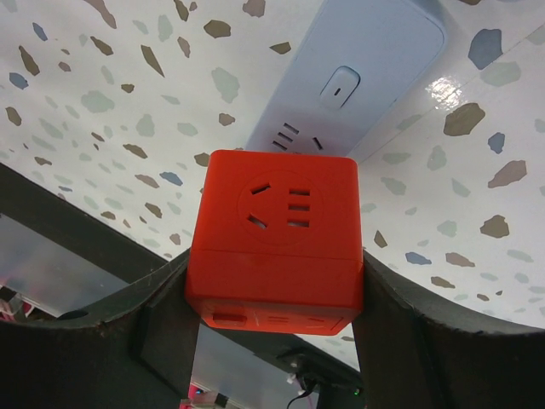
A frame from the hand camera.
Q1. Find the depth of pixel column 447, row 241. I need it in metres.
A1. 0.216 m

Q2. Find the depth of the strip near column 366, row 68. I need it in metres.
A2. 0.125 m

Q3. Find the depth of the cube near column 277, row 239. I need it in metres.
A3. 0.114 m

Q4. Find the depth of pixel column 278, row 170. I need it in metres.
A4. 0.127 m

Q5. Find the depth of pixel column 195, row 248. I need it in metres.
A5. 0.113 m

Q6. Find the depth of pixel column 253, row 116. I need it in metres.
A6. 0.190 m

